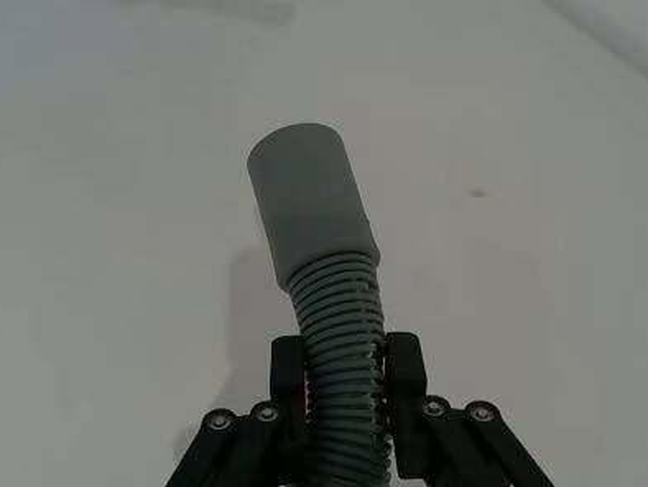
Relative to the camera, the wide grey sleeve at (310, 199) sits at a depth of 6.6 in.
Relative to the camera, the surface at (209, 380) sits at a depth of 8.8 in.
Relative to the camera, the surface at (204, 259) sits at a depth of 9.8 in.
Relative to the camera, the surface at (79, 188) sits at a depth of 10.3 in.
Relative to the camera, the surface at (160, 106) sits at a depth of 11.4 in.
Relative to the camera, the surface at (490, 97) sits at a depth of 12.4 in.
